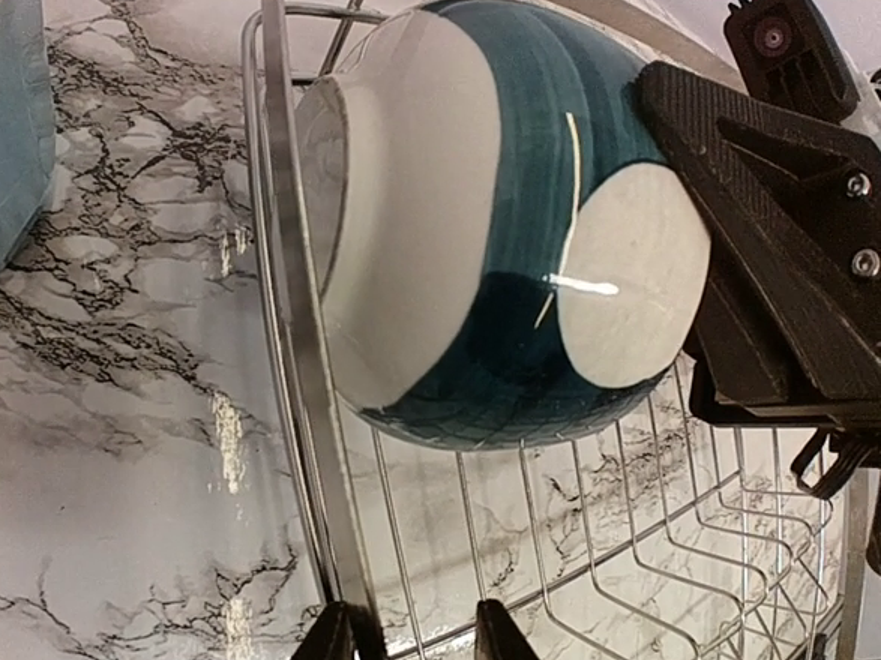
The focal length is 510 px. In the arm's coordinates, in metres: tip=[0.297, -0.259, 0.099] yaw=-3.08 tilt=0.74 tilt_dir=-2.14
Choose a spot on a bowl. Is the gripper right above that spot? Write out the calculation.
Bowl: at (512, 243)
Where the gripper would land: (294, 539)
Offset right in the image ~ -0.002 m
Offset up in the image ~ 0.066 m
Image right, in the arm's axes = (cos(yaw), sin(yaw)) = (cos(-3.08), sin(-3.08)) = (-0.998, -0.062)
Image up, in the arm's axes = (-sin(yaw), cos(yaw)) = (0.062, -0.998)
Move = offset right * image right + offset up * image up = -0.002 * (-0.998, -0.062) + 0.066 * (0.062, -0.998) = (0.006, -0.066) m
Goal = tip + move = (0.297, -0.259) + (0.006, -0.066) = (0.303, -0.325) m
Length of the move = sqrt(0.006**2 + (-0.066)**2) = 0.066 m
Lined up (within 0.02 m)? 0.066 >= 0.02, so no
